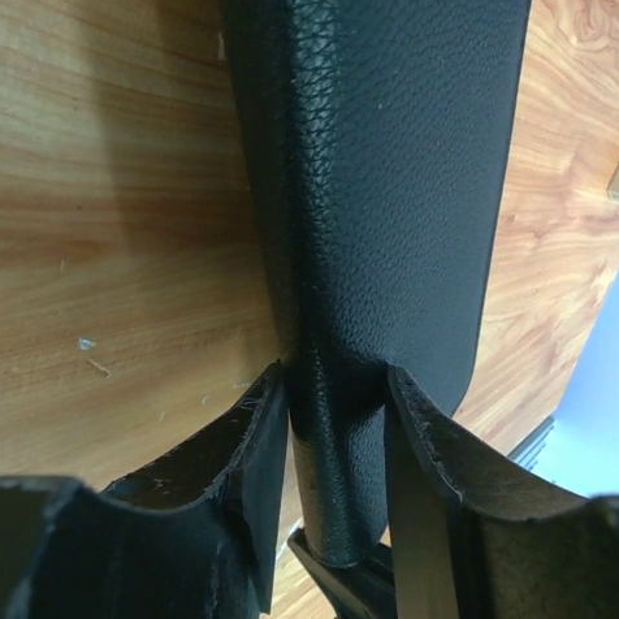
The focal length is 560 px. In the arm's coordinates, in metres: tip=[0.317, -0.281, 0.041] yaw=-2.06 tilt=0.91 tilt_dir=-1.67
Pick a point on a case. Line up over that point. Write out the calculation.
Case: pixel (379, 190)
Where the gripper would land: (250, 330)
Gap right in the picture ≈ 0.005 m
Gap up in the picture ≈ 0.052 m
Picture right, in the arm's axes = (cos(yaw), sin(yaw)) = (cos(-2.06), sin(-2.06)) = (-0.470, -0.883)
Picture up, in the arm's axes = (-sin(yaw), cos(yaw)) = (0.883, -0.470)
Move = gap right × picture right + gap up × picture up = 0.005 × (-0.470, -0.883) + 0.052 × (0.883, -0.470) = (0.044, -0.029) m
Goal = tip + move = (0.317, -0.281) + (0.044, -0.029) = (0.361, -0.310) m
Length of the move = √(0.044² + (-0.029)²) = 0.053 m
Lined up already (within 0.02 m)? 0.053 ≥ 0.02, so no
